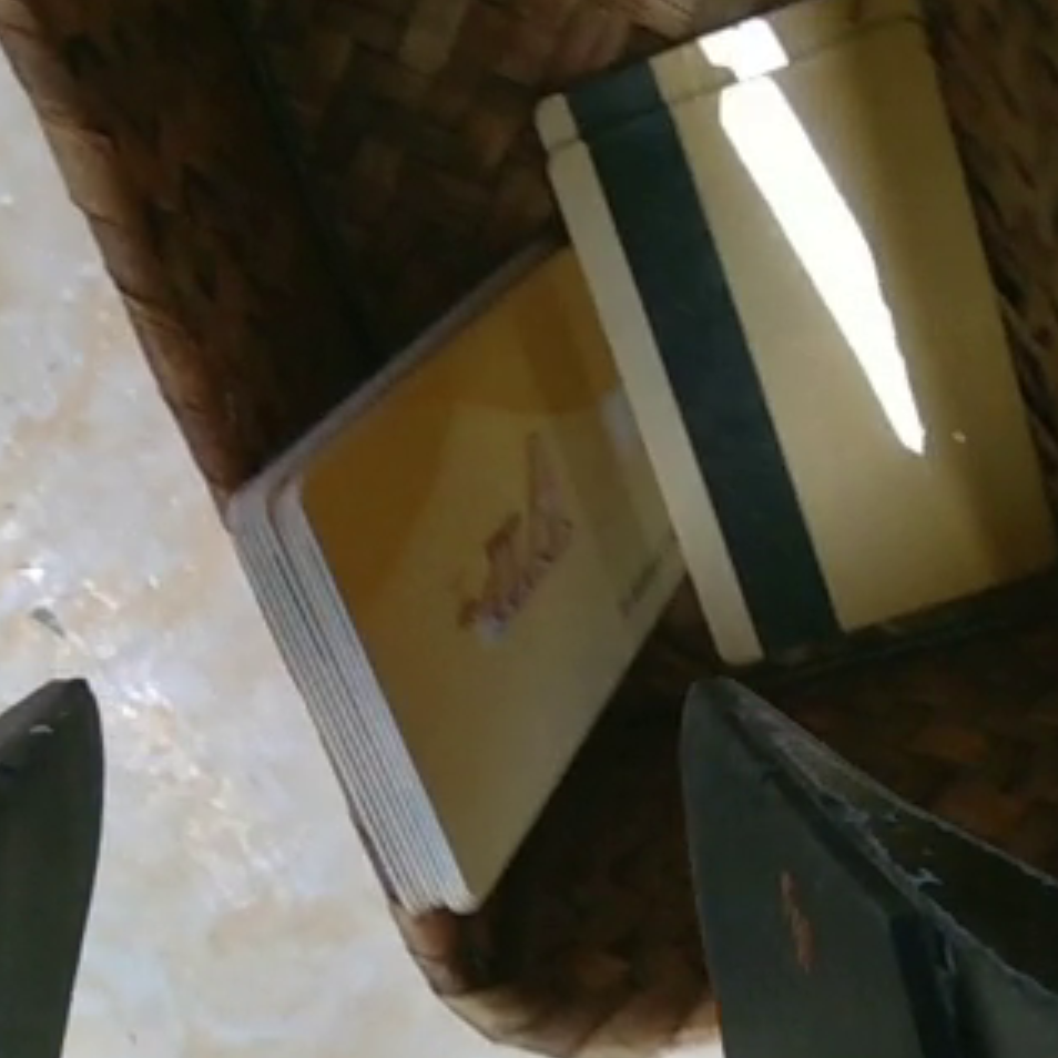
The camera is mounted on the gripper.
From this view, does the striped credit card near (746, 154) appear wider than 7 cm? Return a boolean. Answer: false
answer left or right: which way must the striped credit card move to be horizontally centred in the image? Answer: left
